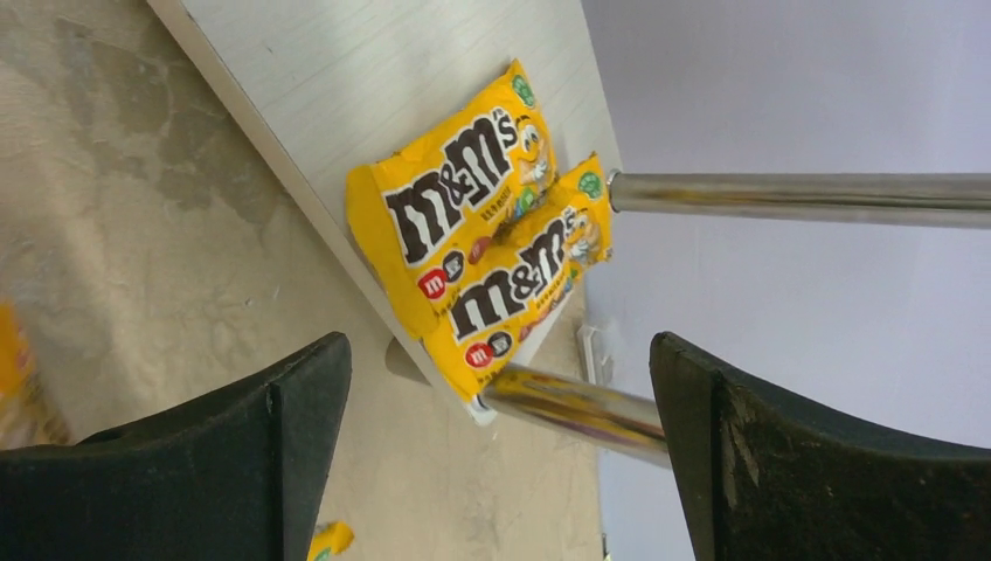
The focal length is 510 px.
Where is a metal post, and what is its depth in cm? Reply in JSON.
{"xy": [920, 199], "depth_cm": 23.3}
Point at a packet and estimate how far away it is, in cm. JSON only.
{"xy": [431, 199], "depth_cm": 17.6}
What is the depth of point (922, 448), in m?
0.063
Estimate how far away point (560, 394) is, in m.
0.222
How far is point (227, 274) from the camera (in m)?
0.209
